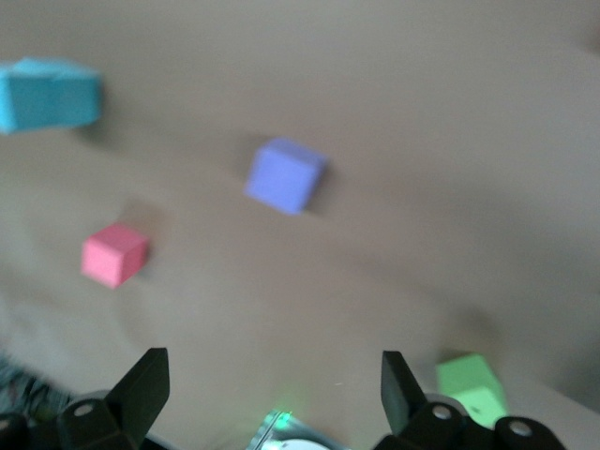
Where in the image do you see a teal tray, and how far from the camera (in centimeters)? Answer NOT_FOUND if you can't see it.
NOT_FOUND
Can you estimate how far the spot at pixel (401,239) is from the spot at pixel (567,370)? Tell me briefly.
Around 27.9 centimeters.
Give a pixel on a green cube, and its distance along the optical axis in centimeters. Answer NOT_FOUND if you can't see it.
(471,384), 44.4 centimeters
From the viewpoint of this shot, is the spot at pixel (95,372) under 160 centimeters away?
yes
